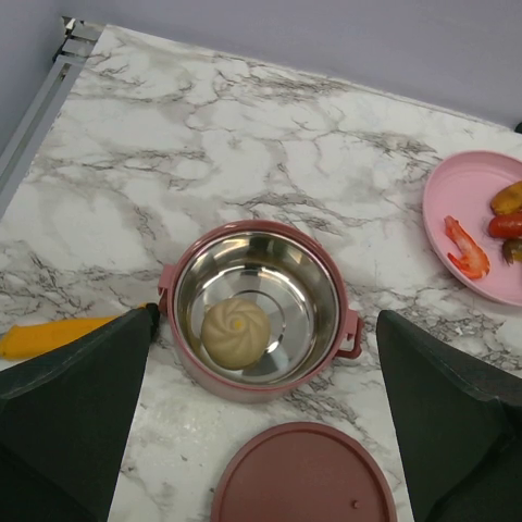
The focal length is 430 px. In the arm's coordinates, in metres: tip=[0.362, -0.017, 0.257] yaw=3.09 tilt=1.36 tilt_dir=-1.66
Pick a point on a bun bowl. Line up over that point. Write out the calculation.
Bun bowl: pixel (257, 392)
Spot straight below the gripper: (221, 418)
Error right in the image ~ 0.021 m
Error up in the image ~ 0.011 m
Image right, in the arm's axes = (cos(yaw), sin(yaw)) = (cos(3.09), sin(3.09)) = (-0.999, 0.052)
Image up, in the arm's axes = (-sin(yaw), cos(yaw)) = (-0.052, -0.999)
Move = error right * image right + error up * image up = 0.021 * (-0.999, 0.052) + 0.011 * (-0.052, -0.999) = (-0.022, -0.010) m
New position = tip + move = (0.362, -0.017) + (-0.022, -0.010) = (0.340, -0.027) m
Length of the move = sqrt((-0.022)**2 + (-0.010)**2) = 0.024 m
Lined up before moving (within 0.02 m)? 0.024 >= 0.02, so no
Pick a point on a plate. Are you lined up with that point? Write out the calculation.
Plate: pixel (452, 190)
Spot straight below the gripper: (221, 418)
Error right in the image ~ 0.255 m
Error up in the image ~ 0.259 m
Image right, in the arm's axes = (cos(yaw), sin(yaw)) = (cos(3.09), sin(3.09)) = (-0.999, 0.052)
Image up, in the arm's axes = (-sin(yaw), cos(yaw)) = (-0.052, -0.999)
Move = error right * image right + error up * image up = 0.255 * (-0.999, 0.052) + 0.259 * (-0.052, -0.999) = (-0.268, -0.245) m
New position = tip + move = (0.362, -0.017) + (-0.268, -0.245) = (0.094, -0.262) m
Length of the move = sqrt((-0.268)**2 + (-0.245)**2) = 0.363 m
Lined up (within 0.02 m)? 0.363 >= 0.02, so no
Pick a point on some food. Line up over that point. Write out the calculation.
Food: pixel (521, 221)
Spot straight below the gripper: (221, 418)
Error right in the image ~ 0.318 m
Error up in the image ~ 0.211 m
Image right, in the arm's axes = (cos(yaw), sin(yaw)) = (cos(3.09), sin(3.09)) = (-0.999, 0.052)
Image up, in the arm's axes = (-sin(yaw), cos(yaw)) = (-0.052, -0.999)
Move = error right * image right + error up * image up = 0.318 * (-0.999, 0.052) + 0.211 * (-0.052, -0.999) = (-0.329, -0.194) m
New position = tip + move = (0.362, -0.017) + (-0.329, -0.194) = (0.033, -0.211) m
Length of the move = sqrt((-0.329)**2 + (-0.194)**2) = 0.382 m
Lined up before moving (within 0.02 m)? 0.382 >= 0.02, so no
